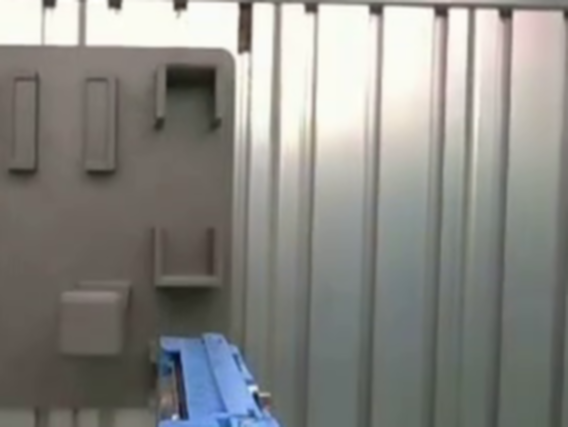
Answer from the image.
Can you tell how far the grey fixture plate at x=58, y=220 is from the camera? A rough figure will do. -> Approximately 19 inches.
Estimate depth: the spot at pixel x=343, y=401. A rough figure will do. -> Approximately 20 inches.
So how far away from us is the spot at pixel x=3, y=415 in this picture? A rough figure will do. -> Approximately 19 inches.
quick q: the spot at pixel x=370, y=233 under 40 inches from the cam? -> Yes.
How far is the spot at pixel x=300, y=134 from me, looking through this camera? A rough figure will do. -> Approximately 20 inches.
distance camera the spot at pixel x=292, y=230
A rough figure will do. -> Approximately 20 inches.
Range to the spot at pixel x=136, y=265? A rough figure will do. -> Approximately 19 inches.
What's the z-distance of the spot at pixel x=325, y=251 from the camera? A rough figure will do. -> Approximately 20 inches.
